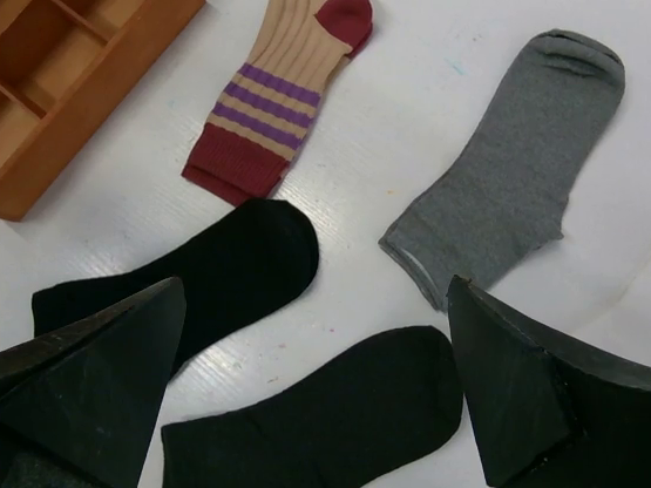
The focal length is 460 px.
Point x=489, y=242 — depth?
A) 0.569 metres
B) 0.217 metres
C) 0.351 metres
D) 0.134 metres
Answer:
C
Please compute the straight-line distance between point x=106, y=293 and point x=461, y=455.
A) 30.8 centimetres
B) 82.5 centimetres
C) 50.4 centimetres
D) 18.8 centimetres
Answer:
A
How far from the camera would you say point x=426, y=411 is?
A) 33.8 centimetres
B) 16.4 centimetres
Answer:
A
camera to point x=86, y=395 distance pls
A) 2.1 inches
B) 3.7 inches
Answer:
B
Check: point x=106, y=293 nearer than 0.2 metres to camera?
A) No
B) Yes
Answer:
A
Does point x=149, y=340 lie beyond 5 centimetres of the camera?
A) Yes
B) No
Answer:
A
